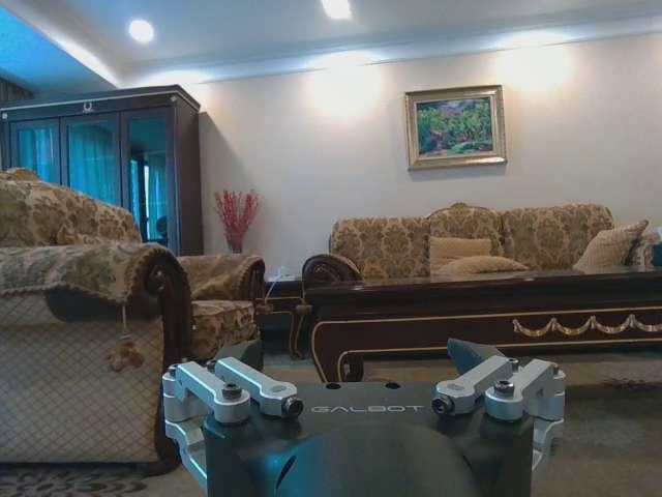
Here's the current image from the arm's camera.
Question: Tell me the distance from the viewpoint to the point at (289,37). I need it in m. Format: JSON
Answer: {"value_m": 3.398}

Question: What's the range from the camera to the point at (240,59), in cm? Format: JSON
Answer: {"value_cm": 354.8}

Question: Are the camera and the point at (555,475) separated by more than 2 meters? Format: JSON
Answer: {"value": false}

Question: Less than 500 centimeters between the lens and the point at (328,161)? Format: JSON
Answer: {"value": true}

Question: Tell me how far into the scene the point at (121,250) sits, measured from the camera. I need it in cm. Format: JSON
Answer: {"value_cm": 107.6}

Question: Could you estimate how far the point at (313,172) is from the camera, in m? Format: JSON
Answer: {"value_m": 3.450}

